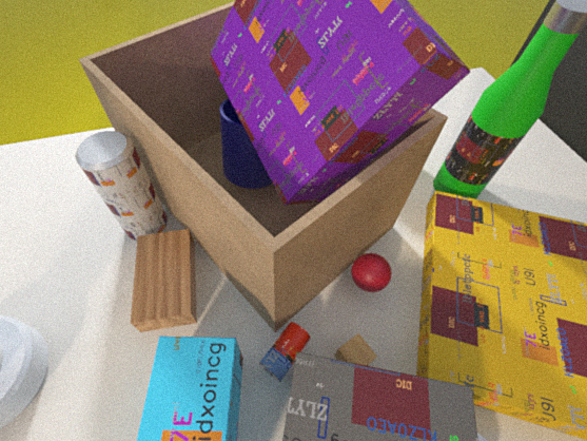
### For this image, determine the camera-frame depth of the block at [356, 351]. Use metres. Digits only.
0.318

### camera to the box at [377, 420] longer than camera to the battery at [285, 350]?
no

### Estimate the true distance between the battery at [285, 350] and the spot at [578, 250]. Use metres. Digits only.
0.342

